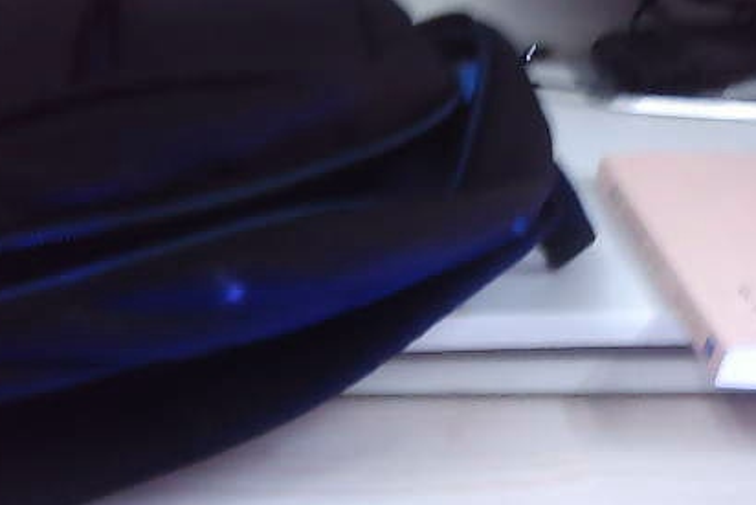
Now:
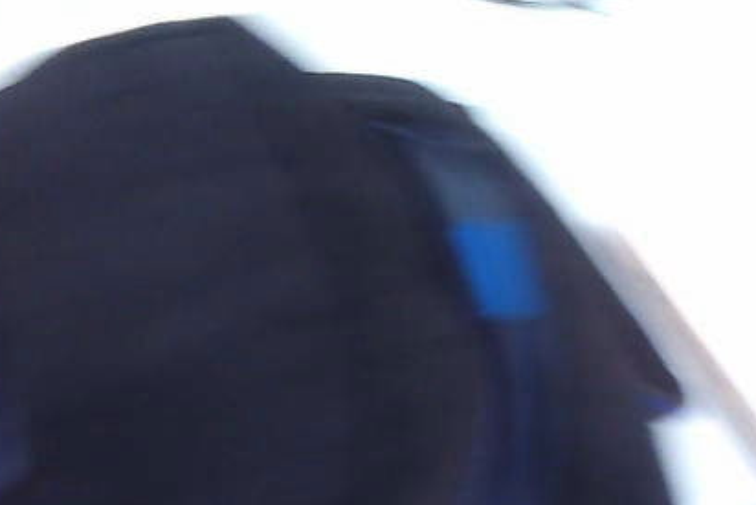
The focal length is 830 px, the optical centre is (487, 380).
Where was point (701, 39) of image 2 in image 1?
[681, 133]
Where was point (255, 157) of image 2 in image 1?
[340, 14]
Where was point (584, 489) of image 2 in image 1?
[492, 160]
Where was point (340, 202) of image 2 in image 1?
[386, 34]
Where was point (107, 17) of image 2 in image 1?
hidden
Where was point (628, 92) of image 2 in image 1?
[616, 143]
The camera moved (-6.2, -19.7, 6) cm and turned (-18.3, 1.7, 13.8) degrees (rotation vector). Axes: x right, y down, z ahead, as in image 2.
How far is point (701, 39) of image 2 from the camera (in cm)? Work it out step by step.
Match in image 1: (681, 133)
Lens distortion: small
With the camera's turn undone = (681, 133) rotated by (18.3, -1.7, -13.8) degrees = (576, -240)
Disparity in y = -240 − 39 = -279 px
Pixels from centre = -240 − 380 = -620 px
Depth = (focal length × move down − pixels from centre × move ahead) / disparity = (830 × (-19.7) − (-620) × 6) / (-279) = (-16351 − (-3720)) / (-279) = -12631 / (-279) = 45.3 cm
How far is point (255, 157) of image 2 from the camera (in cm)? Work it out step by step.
Match in image 1: (340, 14)
Lens distortion: small
With the camera's turn undone = (340, 14) rotated by (18.3, -1.7, -13.8) degrees = (139, -306)
Disparity in y = -306 − 157 = -463 px
Pixels from centre = -306 − 380 = -686 px
Depth = (focal length × move down − pixels from centre × move ahead) / disparity = (830 × (-19.7) − (-686) × 6) / (-463) = (-16351 − (-4116)) / (-463) = -12235 / (-463) = 26.4 cm
